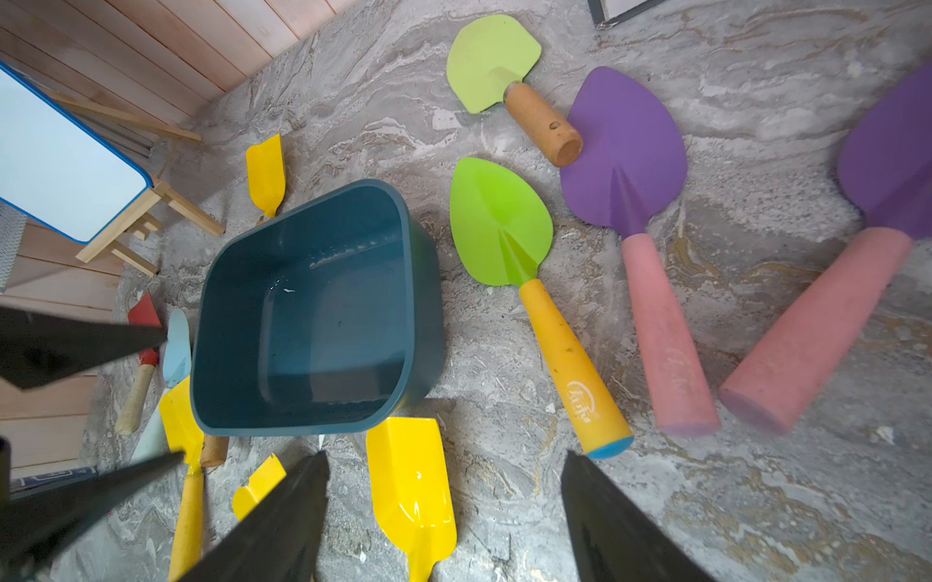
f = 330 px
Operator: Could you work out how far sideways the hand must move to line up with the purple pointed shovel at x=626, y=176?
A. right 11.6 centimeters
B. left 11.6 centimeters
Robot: A
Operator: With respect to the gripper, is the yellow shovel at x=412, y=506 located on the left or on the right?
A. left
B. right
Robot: A
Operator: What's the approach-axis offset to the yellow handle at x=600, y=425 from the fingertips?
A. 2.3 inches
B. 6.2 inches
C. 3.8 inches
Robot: A
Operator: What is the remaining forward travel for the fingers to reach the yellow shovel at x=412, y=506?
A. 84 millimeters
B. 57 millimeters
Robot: A
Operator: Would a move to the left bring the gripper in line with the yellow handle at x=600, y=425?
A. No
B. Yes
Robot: A
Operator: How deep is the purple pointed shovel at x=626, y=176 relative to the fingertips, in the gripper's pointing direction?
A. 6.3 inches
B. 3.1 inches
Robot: A
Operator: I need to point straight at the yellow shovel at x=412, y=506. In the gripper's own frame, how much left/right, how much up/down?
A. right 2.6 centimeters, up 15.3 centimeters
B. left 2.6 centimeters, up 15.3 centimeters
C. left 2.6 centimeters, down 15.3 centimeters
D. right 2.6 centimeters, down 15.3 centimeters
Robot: C
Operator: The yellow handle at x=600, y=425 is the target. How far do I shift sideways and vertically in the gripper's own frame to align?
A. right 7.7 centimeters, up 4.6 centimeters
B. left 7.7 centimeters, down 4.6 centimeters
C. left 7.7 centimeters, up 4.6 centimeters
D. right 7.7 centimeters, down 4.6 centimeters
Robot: D
